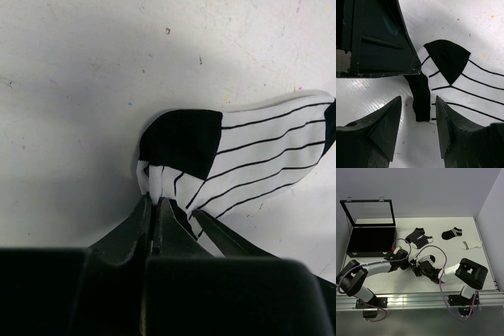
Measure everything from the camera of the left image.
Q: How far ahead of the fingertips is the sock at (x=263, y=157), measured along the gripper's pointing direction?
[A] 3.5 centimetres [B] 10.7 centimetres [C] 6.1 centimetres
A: C
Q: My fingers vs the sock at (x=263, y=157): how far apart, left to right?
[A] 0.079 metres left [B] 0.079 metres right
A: B
